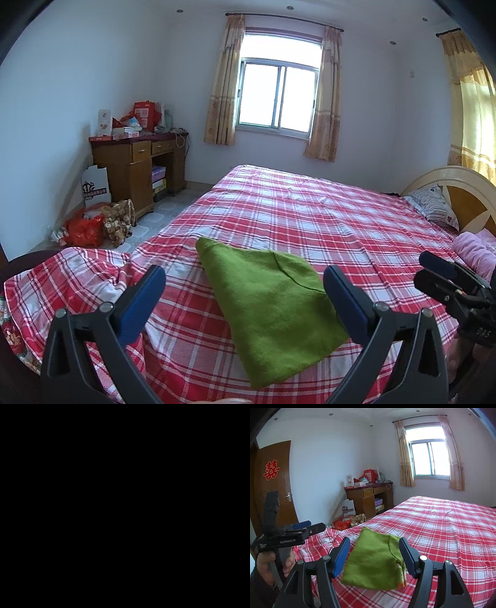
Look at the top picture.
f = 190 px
(1) Work out how far the red plaid bedspread at column 310, row 217 is from the small green garment at column 269, row 307.
Solution: approx 1.8 feet
(2) Is the small green garment at column 269, row 307 set back farther from the camera than the wooden desk at column 139, row 162? Reply YES or NO.
Solution: NO
(3) Of the surface at column 220, row 57 and the red bag at column 83, row 229, which is a longer way from the camera?
Solution: The surface at column 220, row 57, it's more distant.
(4) Estimate the camera's range to the surface at column 158, row 131.
Solution: It's 6.4 feet away.
